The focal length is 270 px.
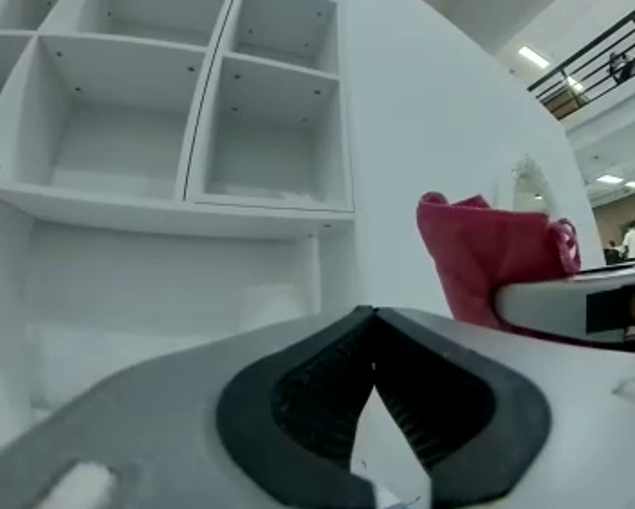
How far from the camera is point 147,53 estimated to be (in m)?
0.400

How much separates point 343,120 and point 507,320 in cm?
46.7

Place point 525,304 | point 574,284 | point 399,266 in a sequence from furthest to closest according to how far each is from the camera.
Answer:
point 399,266 → point 525,304 → point 574,284

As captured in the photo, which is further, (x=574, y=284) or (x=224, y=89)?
(x=224, y=89)

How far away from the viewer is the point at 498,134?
3.282 feet

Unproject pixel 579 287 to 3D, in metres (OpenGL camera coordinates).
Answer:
(0.109, -0.022, -0.087)

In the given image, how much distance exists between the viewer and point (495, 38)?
2.982m

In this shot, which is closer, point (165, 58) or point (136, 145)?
point (165, 58)

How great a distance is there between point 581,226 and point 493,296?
1693 mm

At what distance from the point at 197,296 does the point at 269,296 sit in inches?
9.09

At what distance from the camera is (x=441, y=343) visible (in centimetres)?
8.3

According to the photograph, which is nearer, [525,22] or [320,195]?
[320,195]

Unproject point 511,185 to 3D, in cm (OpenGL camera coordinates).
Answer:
(76.0, 24.0, -87.8)

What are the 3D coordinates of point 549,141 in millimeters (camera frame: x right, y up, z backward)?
(1388, 607, -1169)

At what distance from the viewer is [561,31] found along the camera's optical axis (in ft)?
8.394

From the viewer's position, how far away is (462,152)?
35.30 inches

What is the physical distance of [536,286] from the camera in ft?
0.361

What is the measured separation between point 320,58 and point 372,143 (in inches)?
11.95

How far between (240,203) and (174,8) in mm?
660

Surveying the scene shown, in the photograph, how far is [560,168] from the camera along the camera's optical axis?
1149mm

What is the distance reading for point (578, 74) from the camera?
7.053ft

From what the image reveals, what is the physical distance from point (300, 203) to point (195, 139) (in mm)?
197

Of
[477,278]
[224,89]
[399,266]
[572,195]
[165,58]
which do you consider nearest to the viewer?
[477,278]
